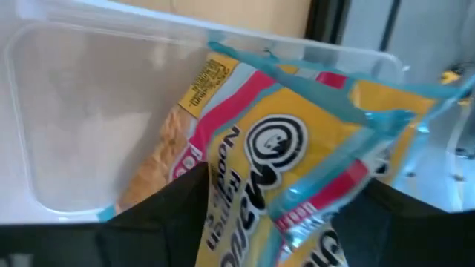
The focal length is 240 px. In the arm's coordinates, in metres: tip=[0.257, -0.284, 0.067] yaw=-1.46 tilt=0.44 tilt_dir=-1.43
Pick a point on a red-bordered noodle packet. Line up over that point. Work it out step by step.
Red-bordered noodle packet: at (274, 163)
Going straight down, the gripper lands at: (205, 126)
Offset right in the picture ≈ -0.008 m, after correcting for the viewing angle (in raw pixels, the point is right of the landing spot)
Offset up in the picture ≈ 0.017 m, after correcting for the viewing angle (in raw pixels, the point is below the landing spot)
Picture right, in the arm's axes = (cos(yaw), sin(yaw)) = (cos(-1.46), sin(-1.46)) = (0.111, -0.994)
Picture up, in the arm's axes = (-sin(yaw), cos(yaw)) = (0.994, 0.111)
Move = offset right × picture right + offset up × picture up = -0.008 × (0.111, -0.994) + 0.017 × (0.994, 0.111) = (0.016, 0.010) m
New position = tip + move = (0.257, -0.284) + (0.016, 0.010) = (0.273, -0.274) m
Distance to move = √(0.016² + 0.010²) = 0.019 m
Lined up before moving (within 0.02 m)? 0.019 < 0.02, so yes
